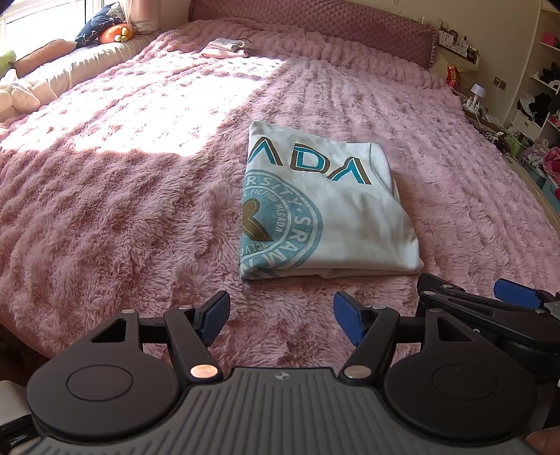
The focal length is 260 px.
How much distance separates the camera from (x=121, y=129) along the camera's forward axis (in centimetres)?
48.8

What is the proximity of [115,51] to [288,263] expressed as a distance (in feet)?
5.168

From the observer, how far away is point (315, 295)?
0.958 ft

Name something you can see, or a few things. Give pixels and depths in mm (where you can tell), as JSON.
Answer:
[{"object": "pink fluffy bedspread", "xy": [123, 196], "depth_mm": 347}, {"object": "window seat", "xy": [70, 67]}, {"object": "white T-shirt", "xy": [329, 210], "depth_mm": 339}]

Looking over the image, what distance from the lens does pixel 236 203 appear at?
1.241 feet

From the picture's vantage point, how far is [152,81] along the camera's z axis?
75.5 centimetres

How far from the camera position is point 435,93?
47.52 inches

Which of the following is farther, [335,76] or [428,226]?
[335,76]

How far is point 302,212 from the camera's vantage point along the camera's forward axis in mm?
332

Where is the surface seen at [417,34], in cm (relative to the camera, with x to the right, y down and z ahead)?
(109.3, -158.3, 140.6)

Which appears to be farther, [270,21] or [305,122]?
[270,21]

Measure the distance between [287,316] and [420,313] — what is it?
0.538 ft

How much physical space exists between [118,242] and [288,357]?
25.6 cm

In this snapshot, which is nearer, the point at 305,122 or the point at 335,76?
the point at 305,122

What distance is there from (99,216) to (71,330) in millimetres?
177

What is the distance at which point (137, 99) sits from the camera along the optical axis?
2.010ft

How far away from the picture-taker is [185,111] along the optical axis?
57.0 cm

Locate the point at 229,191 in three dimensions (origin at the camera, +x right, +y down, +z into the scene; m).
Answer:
(-0.078, -0.066, 0.393)
